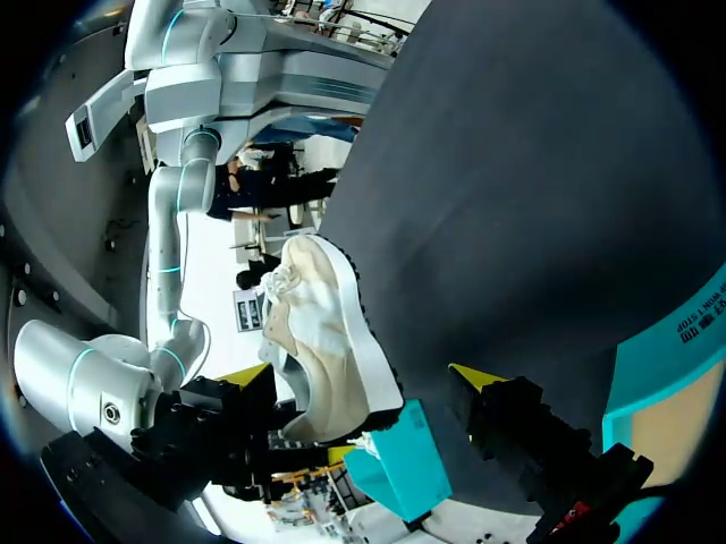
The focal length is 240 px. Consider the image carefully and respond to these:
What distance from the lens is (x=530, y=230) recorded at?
9.62 inches

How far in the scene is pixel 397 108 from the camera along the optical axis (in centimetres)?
41.2

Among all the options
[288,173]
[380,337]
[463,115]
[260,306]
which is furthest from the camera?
[288,173]

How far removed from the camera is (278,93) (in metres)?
0.575

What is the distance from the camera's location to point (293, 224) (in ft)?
12.217

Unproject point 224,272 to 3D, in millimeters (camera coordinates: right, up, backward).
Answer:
(-2059, 82, -3197)

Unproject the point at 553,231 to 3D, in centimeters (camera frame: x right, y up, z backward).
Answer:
(23.0, 5.6, -21.6)

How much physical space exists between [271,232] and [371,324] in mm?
3345

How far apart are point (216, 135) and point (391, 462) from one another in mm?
996

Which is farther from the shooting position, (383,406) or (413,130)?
(413,130)

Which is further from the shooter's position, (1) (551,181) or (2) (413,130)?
(2) (413,130)

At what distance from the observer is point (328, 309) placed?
0.813 ft

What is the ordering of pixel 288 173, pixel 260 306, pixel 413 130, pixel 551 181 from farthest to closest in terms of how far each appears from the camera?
pixel 288 173 > pixel 260 306 > pixel 413 130 > pixel 551 181

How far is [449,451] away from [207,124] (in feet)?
3.591

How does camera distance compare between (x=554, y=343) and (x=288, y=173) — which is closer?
(x=554, y=343)

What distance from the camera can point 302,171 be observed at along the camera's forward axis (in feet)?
11.314

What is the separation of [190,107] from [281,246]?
3.015 metres

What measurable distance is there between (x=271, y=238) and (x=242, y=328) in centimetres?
131.6

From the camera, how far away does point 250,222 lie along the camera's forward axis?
364.7 centimetres

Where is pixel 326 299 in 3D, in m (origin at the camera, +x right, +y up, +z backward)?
(-0.037, -0.023, -0.254)

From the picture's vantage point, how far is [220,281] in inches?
122.57

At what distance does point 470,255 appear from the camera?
339 millimetres

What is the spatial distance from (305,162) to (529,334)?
3769 millimetres
